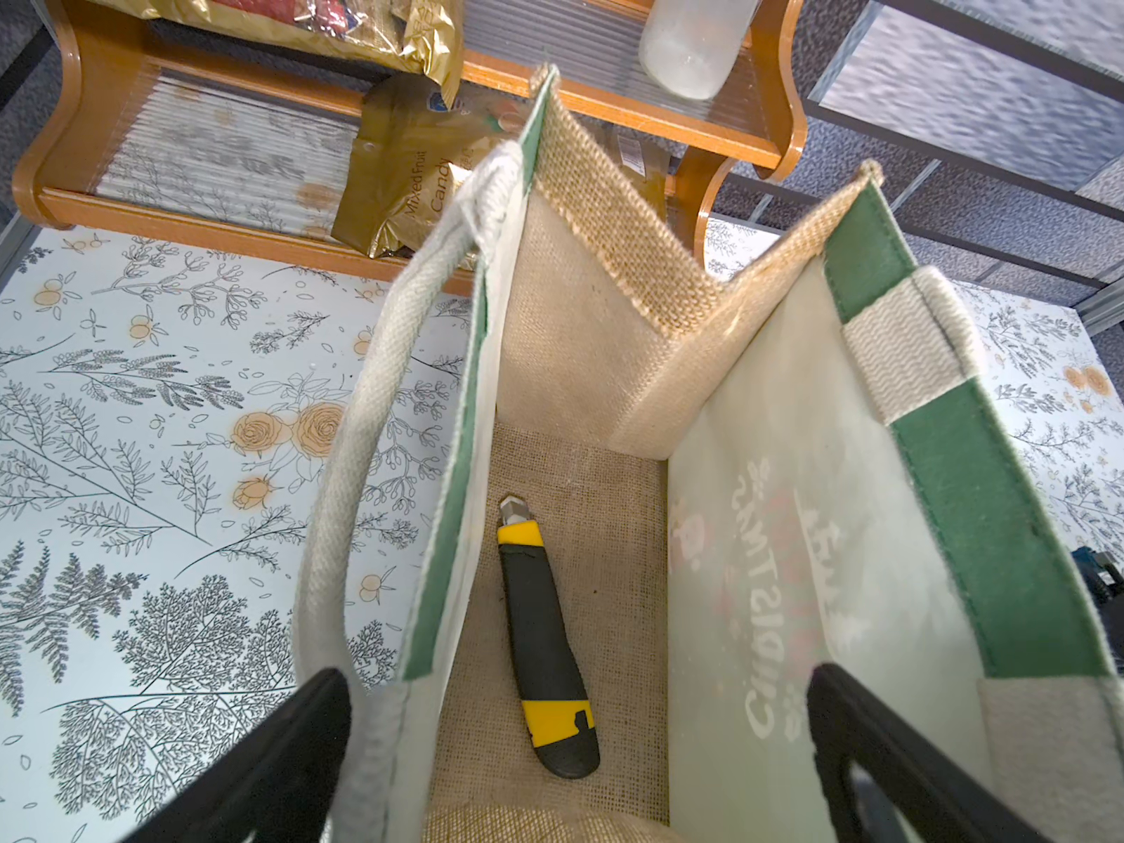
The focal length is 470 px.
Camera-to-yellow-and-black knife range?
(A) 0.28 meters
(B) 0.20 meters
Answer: (A)
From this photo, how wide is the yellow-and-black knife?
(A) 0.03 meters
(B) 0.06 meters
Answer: (A)
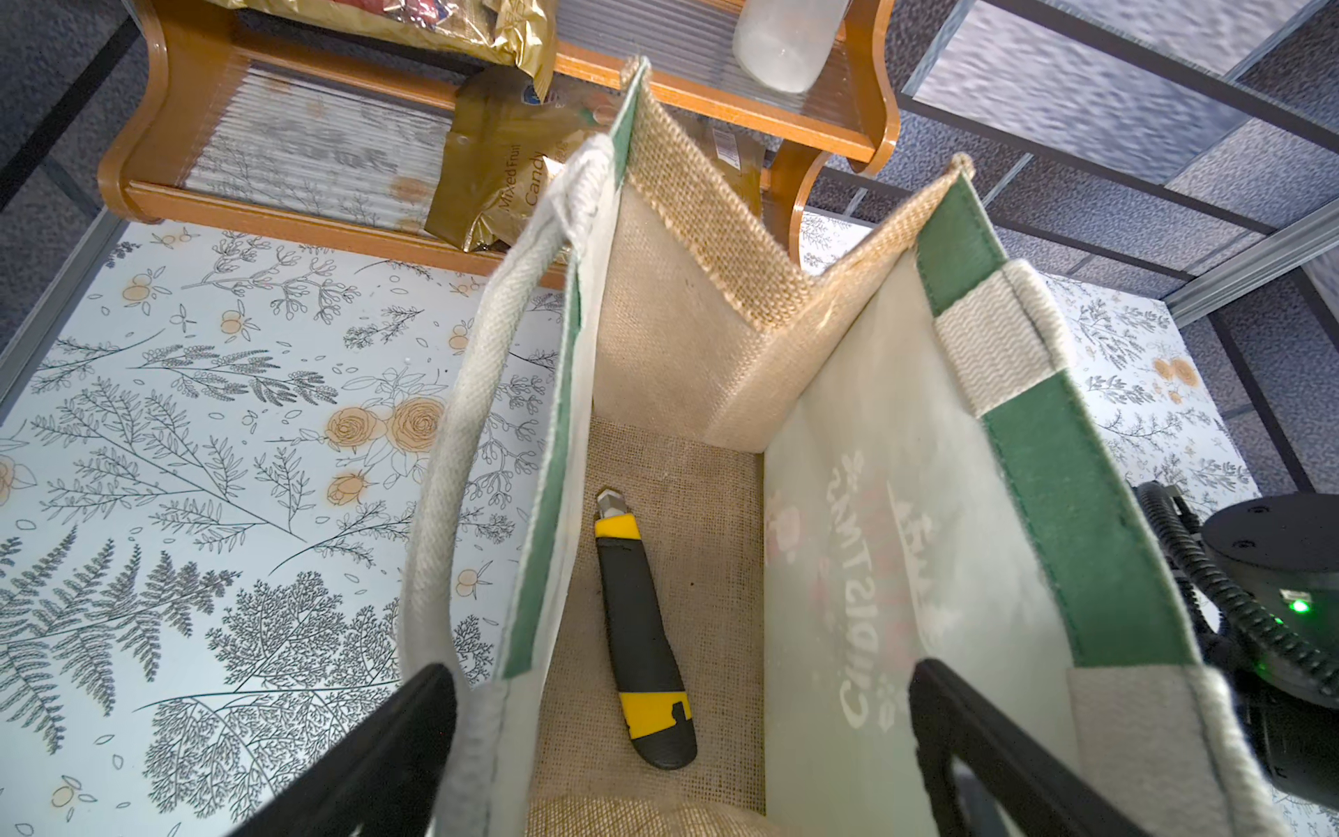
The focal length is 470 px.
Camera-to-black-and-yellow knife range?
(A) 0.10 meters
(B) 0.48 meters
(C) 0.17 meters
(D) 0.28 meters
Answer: (D)
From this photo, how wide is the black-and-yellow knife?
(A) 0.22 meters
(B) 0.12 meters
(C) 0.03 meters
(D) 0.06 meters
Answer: (C)
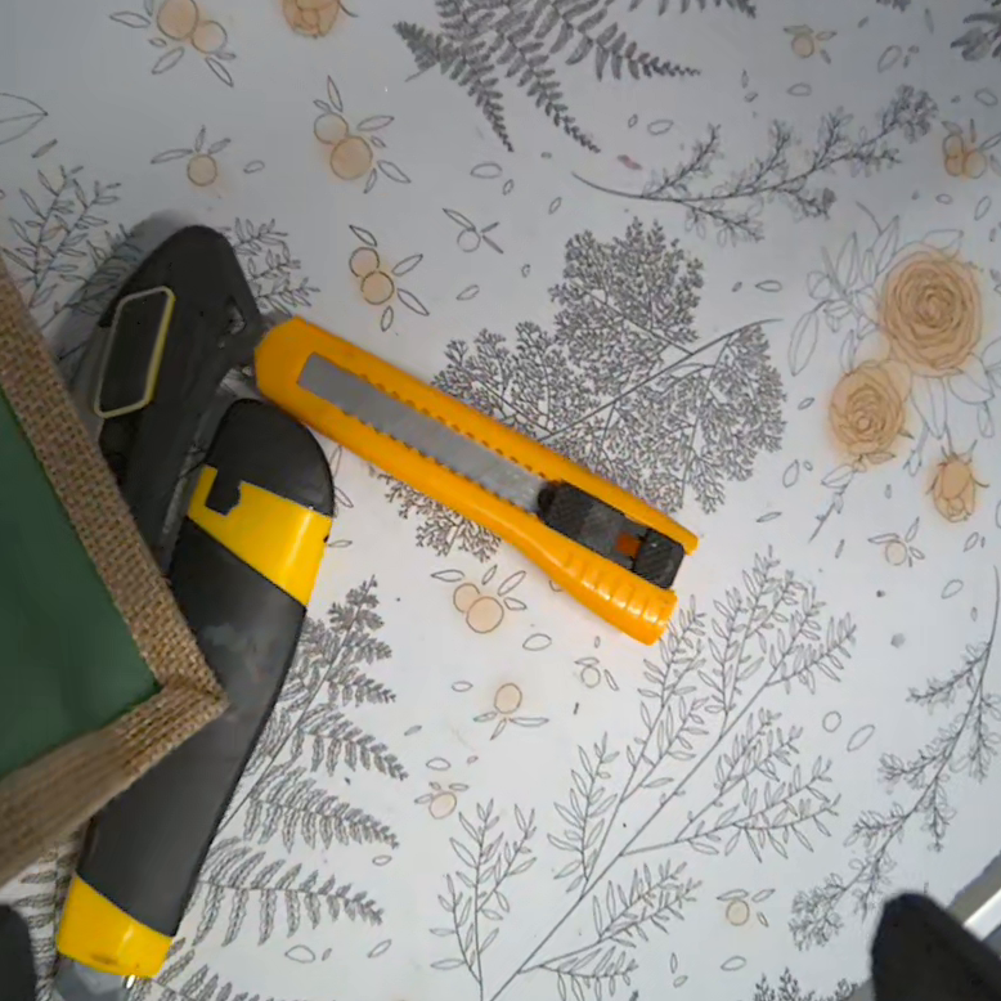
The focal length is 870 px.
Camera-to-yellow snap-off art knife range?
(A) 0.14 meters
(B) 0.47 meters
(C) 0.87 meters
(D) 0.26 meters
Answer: (D)
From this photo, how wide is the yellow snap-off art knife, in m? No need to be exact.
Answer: 0.03 meters
